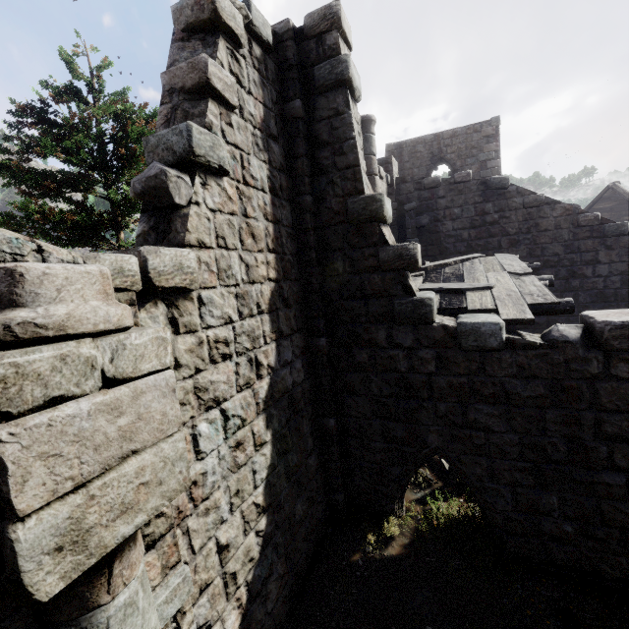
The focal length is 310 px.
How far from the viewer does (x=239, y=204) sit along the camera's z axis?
4367 millimetres

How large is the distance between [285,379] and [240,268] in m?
2.04

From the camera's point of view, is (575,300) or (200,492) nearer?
(200,492)

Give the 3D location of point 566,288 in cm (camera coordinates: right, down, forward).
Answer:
(968, -100, 1208)

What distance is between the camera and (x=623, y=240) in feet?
36.8

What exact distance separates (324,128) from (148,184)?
3.73 m

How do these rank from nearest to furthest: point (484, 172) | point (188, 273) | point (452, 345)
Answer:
point (188, 273), point (452, 345), point (484, 172)

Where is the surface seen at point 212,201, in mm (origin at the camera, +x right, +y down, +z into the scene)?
(-1257, -1391, 3887)

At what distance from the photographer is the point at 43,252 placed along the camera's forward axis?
6.62 ft

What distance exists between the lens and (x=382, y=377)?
5961 millimetres

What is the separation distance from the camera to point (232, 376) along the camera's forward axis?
4.05 m

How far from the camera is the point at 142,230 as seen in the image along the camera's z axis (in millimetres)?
3605

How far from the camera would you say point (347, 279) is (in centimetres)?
598

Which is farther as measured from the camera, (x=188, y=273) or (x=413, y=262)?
(x=413, y=262)

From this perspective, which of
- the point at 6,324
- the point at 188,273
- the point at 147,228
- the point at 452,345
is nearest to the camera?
the point at 6,324

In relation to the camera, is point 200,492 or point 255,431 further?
point 255,431

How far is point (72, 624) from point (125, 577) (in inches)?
12.3

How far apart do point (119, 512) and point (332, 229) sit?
5.19 metres

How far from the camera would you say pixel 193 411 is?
135 inches

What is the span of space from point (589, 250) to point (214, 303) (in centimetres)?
1399

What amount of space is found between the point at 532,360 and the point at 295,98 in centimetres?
596

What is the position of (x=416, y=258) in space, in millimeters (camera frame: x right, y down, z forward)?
(1750, -955, 5410)

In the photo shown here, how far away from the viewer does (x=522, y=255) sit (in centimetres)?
1248
